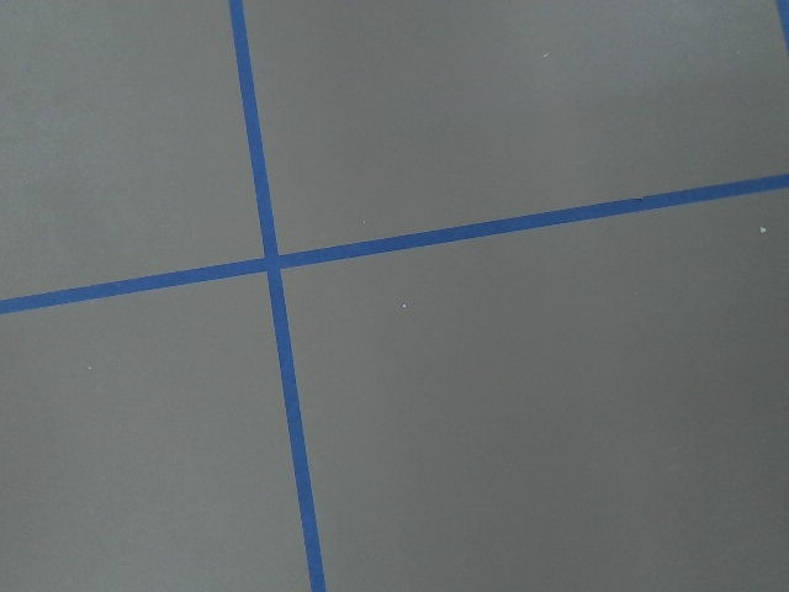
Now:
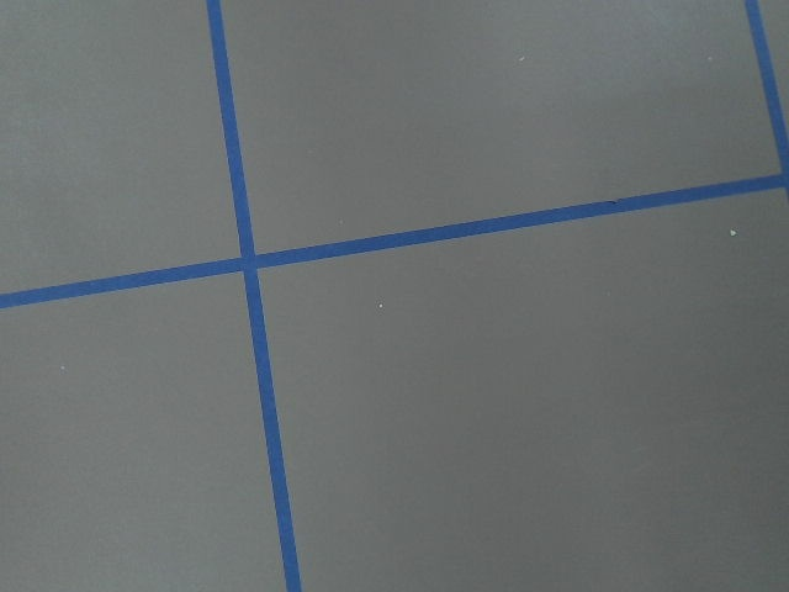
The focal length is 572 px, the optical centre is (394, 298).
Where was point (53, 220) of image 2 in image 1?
[80, 222]
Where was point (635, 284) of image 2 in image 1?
[662, 283]
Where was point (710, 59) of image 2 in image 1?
[739, 53]
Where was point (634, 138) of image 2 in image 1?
[660, 134]
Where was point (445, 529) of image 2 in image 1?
[469, 530]
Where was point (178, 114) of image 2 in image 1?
[201, 115]
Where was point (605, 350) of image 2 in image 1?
[632, 350]
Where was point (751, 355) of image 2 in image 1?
[782, 355]
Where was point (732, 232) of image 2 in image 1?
[763, 229]
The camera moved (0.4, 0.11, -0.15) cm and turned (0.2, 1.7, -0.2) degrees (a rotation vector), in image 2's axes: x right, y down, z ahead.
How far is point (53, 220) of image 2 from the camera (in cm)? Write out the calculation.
Same point in image 1: (80, 222)
Lens distortion: small
Without the rotation = (80, 222) rotated by (-0.2, -1.7, 0.2) degrees = (58, 222)
Disparity in x = 58 − 53 = 5 px, too small to triangulate
Estimated depth ≈ 41.3 cm
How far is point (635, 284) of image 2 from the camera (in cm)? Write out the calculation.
Same point in image 1: (662, 283)
Lens distortion: small
Without the rotation = (662, 283) rotated by (-0.2, -1.7, 0.2) degrees = (642, 286)
Disparity in x = 642 − 635 = 7 px, too small to triangulate
Estimated depth ≈ 41.6 cm
